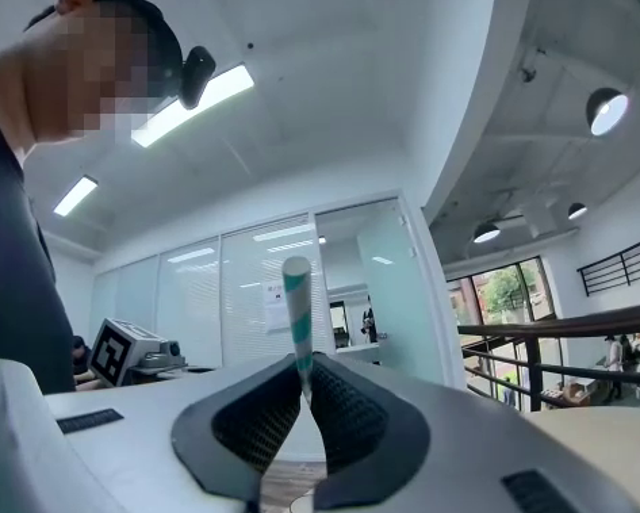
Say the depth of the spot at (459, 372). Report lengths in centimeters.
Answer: The camera is 136.1 centimeters from the spot at (459, 372).
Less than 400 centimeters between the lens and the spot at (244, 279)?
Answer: yes
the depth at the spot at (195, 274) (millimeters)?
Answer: Depth: 2132 millimeters.
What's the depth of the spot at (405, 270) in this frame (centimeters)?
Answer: That's 190.3 centimeters.
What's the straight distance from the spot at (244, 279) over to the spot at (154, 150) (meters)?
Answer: Straight line: 2.232 meters.
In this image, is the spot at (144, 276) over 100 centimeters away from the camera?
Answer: yes
